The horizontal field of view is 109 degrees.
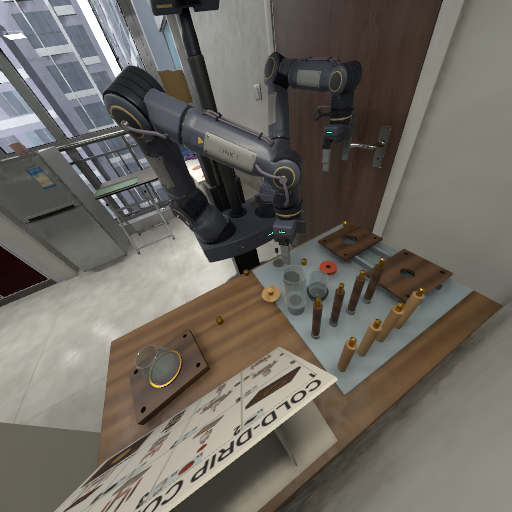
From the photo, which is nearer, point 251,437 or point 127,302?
point 251,437

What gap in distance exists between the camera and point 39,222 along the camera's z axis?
1.736m

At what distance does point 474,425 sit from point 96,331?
2.169 metres

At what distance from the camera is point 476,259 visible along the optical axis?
0.637 m

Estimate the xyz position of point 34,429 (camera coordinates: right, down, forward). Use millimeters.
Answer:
(-846, 663, 699)

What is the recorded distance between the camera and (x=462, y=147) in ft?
1.808

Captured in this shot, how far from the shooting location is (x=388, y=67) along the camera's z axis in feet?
2.034

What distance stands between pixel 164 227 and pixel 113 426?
267.2cm

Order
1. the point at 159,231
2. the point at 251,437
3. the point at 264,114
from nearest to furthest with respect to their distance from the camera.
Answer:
the point at 251,437 < the point at 264,114 < the point at 159,231

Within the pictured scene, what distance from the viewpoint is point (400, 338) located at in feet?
1.412

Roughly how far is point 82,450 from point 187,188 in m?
1.242

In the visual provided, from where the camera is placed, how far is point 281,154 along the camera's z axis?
0.360 meters

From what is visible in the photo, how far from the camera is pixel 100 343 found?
58.33 inches

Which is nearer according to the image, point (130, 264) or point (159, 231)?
point (130, 264)

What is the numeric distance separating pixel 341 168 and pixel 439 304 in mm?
760

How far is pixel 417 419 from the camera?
0.785 feet

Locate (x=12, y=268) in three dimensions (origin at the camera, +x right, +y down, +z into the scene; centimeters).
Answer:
(-255.2, 13.1, 191.9)

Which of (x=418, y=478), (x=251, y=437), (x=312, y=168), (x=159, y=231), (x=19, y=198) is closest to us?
(x=418, y=478)

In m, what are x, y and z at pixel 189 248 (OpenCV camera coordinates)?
(-0.808, -0.091, 2.224)

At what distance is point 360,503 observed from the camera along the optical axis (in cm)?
15.3

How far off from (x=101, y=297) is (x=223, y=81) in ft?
7.807

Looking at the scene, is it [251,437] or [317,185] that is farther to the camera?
[317,185]

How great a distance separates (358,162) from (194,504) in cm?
117.9
